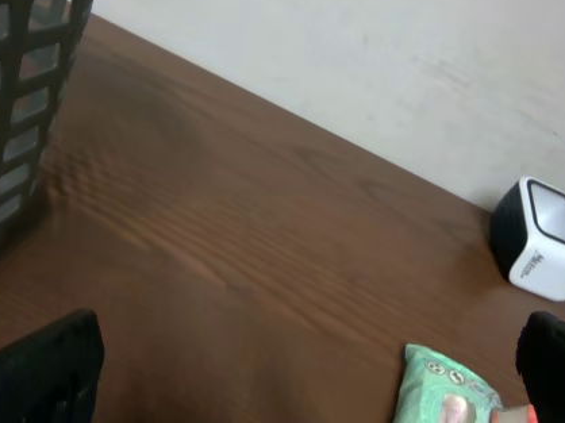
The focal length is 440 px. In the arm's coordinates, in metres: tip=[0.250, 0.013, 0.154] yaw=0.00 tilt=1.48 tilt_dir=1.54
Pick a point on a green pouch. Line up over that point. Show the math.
Green pouch: at (446, 396)
Where the gripper would land: below the image
Offset right in the image ≈ 0.162 m
Offset up in the image ≈ 0.106 m
Image right, in the arm's axes = (cos(yaw), sin(yaw)) = (cos(0.00), sin(0.00)) = (1.000, 0.000)
Image up, in the arm's axes = (-sin(yaw), cos(yaw)) = (0.000, 1.000)
Move = offset right × image right + offset up × image up = 0.162 × (1.000, 0.000) + 0.106 × (0.000, 1.000) = (0.162, 0.106) m
Target = tip + move = (0.250, 0.013) + (0.162, 0.106) = (0.412, 0.119) m
Length of the move = √(0.162² + 0.106²) = 0.194 m
Lined up before moving (within 0.02 m)? 0.194 ≥ 0.02, so no
